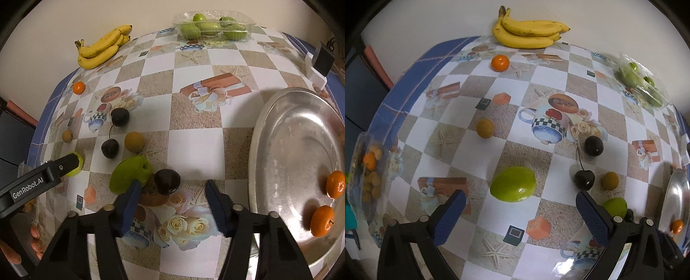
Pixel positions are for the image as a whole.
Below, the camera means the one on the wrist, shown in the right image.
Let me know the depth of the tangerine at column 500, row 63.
It's about 21.0 cm away.
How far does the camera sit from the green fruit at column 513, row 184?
Estimated at 13.0 cm.
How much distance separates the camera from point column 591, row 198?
9.0 cm, roughly.
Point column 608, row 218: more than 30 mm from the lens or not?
yes
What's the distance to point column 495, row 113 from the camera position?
Maybe 19.8 cm.
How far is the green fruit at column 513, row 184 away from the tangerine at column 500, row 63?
Approximately 21.9 cm.
